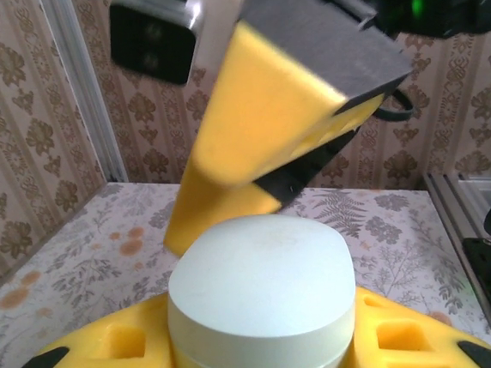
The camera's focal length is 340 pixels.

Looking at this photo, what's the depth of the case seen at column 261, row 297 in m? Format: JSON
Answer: {"estimate_m": 0.058}
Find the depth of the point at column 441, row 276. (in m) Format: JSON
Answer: {"estimate_m": 0.464}
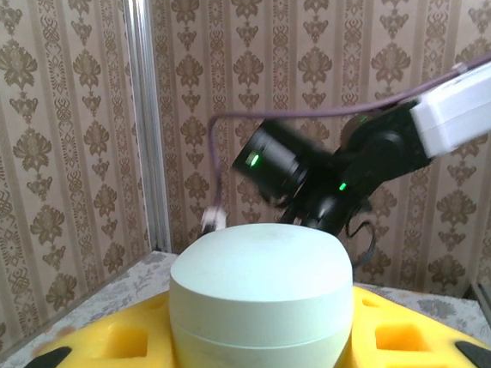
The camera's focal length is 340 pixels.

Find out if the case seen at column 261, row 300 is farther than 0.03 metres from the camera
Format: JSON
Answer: {"estimate": true}
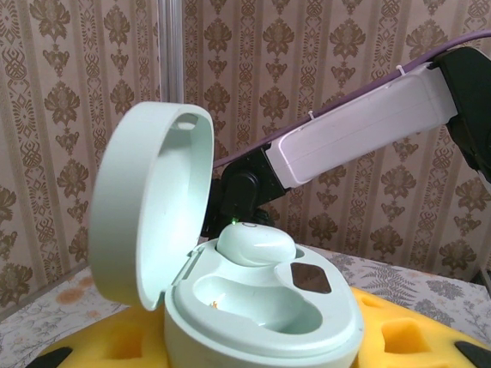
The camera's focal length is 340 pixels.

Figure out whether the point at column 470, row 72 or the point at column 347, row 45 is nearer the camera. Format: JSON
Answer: {"estimate": "point at column 470, row 72"}
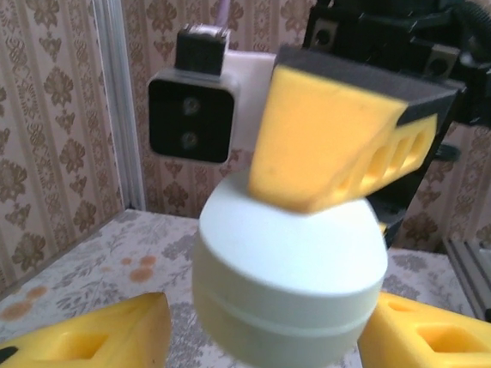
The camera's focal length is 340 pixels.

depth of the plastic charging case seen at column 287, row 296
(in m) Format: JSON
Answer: {"estimate_m": 0.061}
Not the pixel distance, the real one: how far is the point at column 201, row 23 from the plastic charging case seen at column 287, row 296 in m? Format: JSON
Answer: {"estimate_m": 0.704}
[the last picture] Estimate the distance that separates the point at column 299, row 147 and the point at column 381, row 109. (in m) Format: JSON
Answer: {"estimate_m": 0.019}
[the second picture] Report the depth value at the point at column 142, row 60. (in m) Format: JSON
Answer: {"estimate_m": 0.763}
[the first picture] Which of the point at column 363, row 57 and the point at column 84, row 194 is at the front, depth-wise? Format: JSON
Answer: {"estimate": "point at column 363, row 57"}
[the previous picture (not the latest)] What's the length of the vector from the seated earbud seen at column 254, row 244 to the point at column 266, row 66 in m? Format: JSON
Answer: {"estimate_m": 0.693}
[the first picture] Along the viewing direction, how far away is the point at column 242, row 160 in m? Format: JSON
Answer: {"estimate_m": 0.085}
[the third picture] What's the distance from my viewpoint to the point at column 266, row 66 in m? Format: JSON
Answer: {"estimate_m": 0.719}
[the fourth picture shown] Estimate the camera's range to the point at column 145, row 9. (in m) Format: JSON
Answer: {"estimate_m": 0.691}
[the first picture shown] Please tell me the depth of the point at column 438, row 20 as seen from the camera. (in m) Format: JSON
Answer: {"estimate_m": 0.179}
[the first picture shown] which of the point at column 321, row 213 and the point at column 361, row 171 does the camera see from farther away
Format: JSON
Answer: {"estimate": "point at column 361, row 171"}
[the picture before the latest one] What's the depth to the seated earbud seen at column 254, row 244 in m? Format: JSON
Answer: {"estimate_m": 0.081}
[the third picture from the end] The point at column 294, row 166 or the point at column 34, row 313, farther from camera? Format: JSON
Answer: {"estimate": "point at column 34, row 313"}
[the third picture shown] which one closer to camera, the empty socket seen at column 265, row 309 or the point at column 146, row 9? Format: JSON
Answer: {"estimate": "empty socket seen at column 265, row 309"}
